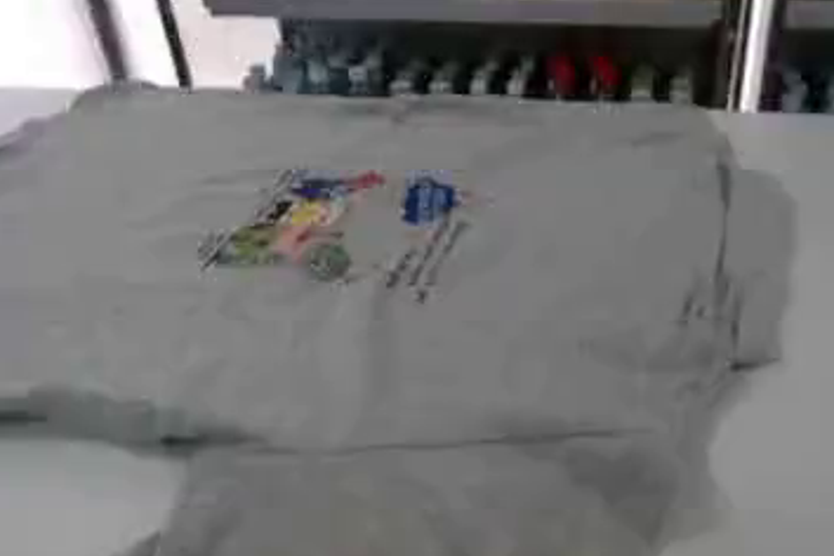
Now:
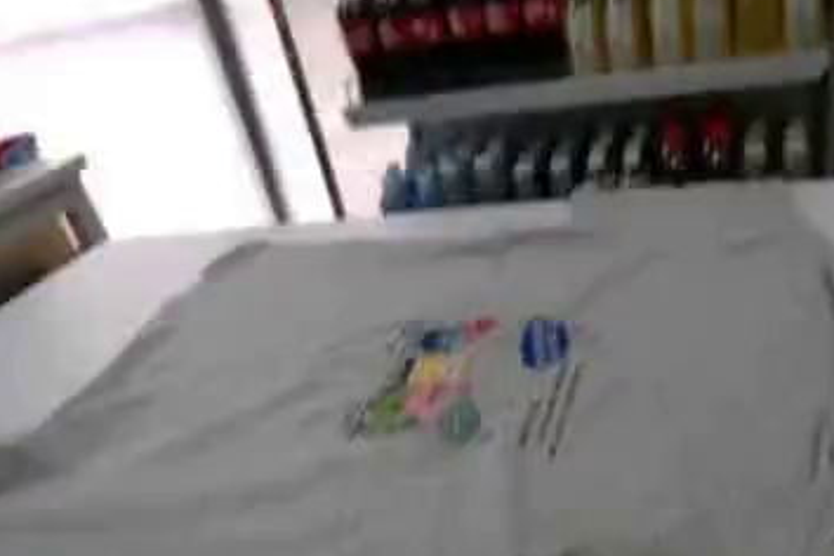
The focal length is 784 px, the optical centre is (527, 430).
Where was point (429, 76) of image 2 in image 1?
out of view
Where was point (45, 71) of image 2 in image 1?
out of view
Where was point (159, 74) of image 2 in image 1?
out of view
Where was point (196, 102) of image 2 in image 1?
out of view
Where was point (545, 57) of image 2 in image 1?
out of view
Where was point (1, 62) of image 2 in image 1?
out of view
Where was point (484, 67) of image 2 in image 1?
out of view
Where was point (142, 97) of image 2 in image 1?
out of view
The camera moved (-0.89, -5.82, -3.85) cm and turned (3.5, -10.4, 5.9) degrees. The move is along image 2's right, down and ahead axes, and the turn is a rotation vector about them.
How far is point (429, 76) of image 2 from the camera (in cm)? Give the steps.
Match in image 1: out of view, so can't triangulate
Depth ≈ 138.9 cm
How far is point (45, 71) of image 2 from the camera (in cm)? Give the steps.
Match in image 1: out of view, so can't triangulate
Depth ≈ 231.3 cm
